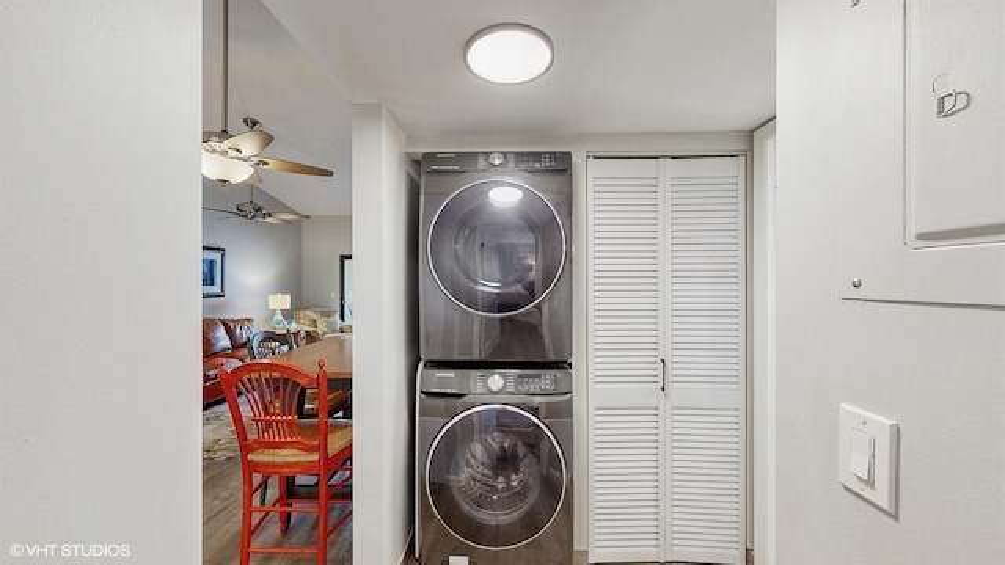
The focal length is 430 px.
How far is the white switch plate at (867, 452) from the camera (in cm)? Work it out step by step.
Edge pixels: (842, 404), (895, 515)
Physical size ≈ 16.9 cm
Size in the image = √((895 - 842)² + (515 - 404)²) = 123 px
Distance = focal length × physical size / size in the image = 430 × 16.9 / 123 = 59.1 cm
